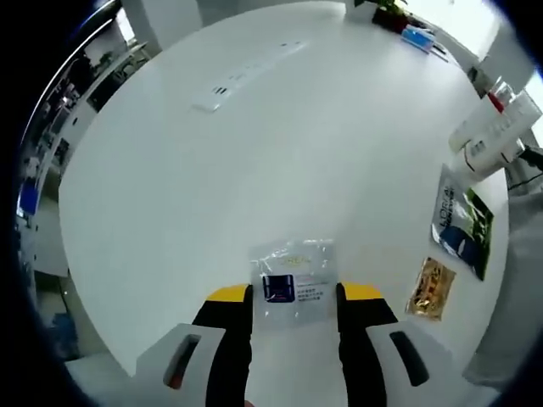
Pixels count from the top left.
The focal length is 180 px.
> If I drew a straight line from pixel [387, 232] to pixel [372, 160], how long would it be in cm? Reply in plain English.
That's roughly 7.8 centimetres.
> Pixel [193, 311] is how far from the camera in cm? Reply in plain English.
Maybe 13.6 centimetres.
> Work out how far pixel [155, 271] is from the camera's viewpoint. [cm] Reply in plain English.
Somewhere near 14.6 centimetres.
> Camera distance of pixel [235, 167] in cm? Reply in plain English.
I'd say 17.6 centimetres.
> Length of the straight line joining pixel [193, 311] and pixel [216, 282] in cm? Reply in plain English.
They're about 4.4 centimetres apart.
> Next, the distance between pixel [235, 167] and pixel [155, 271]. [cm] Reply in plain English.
~14.5 centimetres
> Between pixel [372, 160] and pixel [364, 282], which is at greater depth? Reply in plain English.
Pixel [372, 160].
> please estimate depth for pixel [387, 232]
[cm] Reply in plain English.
I'd say 15.4 centimetres.
